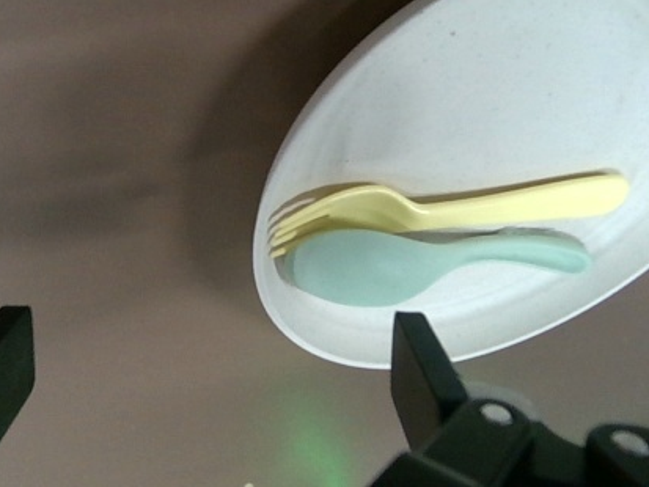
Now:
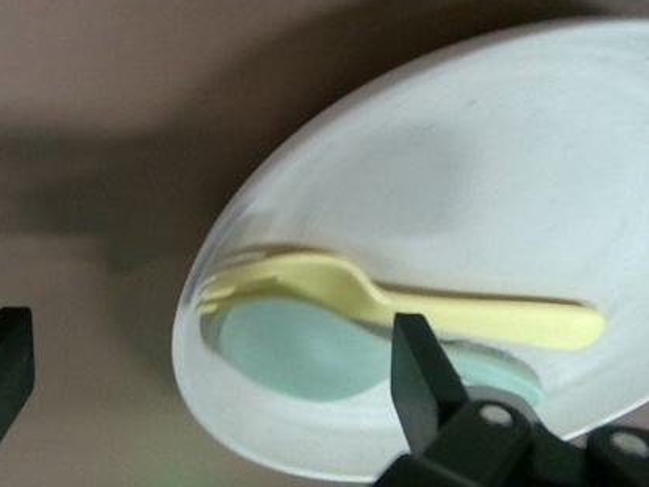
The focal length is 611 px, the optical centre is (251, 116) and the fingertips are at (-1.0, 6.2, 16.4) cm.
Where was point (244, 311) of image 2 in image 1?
[308, 248]
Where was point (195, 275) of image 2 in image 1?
[261, 229]
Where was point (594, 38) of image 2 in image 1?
out of view
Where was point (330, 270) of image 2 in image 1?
[372, 199]
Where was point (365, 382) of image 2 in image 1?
[423, 282]
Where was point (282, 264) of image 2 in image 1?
[330, 203]
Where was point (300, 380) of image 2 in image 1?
[369, 293]
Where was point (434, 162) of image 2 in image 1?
[434, 89]
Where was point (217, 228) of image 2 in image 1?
[268, 188]
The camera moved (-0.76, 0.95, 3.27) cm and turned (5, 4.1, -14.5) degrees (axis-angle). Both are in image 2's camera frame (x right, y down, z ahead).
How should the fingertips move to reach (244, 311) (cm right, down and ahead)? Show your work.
Match in image 1: (308, 248)
Lens distortion: small
Without the rotation = (308, 248) rotated by (-5, -4.1, 14.5) degrees = (223, 309)
Shift in x = 223 - 244 = -21 px
Pixels from centre = 223 - 251 = -28 px
Depth = (focal length · move right - pixels from centre · move ahead) / shift = (611 · (-0.76) - (-28) · 3.27) / (-21) = (-464.36 - (-91.56)) / (-21) = -372.8 / (-21) = 17.8 cm
Right of the camera = (x - centre x) · depth / focal length = (244 - 251) · 17.8 / 611 = -0.2 cm
Down from the camera = (y - centre y) · depth / focal length = (311 - 116) · 17.8 / 611 = 5.7 cm
Offset = (right, down, depth) - fingertips = (-0.2, 5.7, 17.8) - (-1.0, 6.2, 16.4) = (0.8, -0.5, 1.4) cm
Between the fingers? maybe
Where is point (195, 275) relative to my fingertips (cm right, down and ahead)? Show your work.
Match in image 1: (261, 229)
Lens distortion: small
Without the rotation = (261, 229) rotated by (-5, -4.1, 14.5) degrees = (181, 278)
Shift in x = 181 - 195 = -14 px
Pixels from centre = 181 - 251 = -70 px
Depth = (focal length · move right - pixels from centre · move ahead) / shift = (611 · (-0.76) - (-70) · 3.27) / (-14) = (-464.36 - (-228.9)) / (-14) = -235.46 / (-14) = 16.8 cm
Right of the camera = (x - centre x) · depth / focal length = (195 - 251) · 16.8 / 611 = -1.5 cm
Down from the camera = (y - centre y) · depth / focal length = (275 - 116) · 16.8 / 611 = 4.4 cm
Offset = (right, down, depth) - fingertips = (-1.5, 4.4, 16.8) - (-1.0, 6.2, 16.4) = (-0.5, -1.8, 0.4) cm
Between the fingers? no
